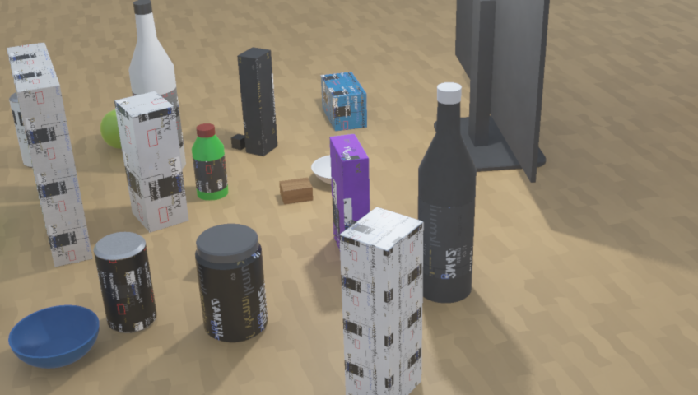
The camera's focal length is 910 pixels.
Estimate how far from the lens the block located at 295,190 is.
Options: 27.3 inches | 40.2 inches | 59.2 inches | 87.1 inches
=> 59.2 inches
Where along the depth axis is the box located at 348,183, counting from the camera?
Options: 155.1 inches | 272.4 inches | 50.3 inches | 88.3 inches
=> 50.3 inches
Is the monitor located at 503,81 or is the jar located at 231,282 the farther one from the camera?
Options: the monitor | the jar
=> the monitor
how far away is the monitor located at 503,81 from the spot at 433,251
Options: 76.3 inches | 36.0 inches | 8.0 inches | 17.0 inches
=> 17.0 inches
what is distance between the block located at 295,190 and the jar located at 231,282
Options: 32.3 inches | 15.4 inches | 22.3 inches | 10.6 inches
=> 15.4 inches
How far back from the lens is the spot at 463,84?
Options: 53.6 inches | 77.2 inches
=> 77.2 inches
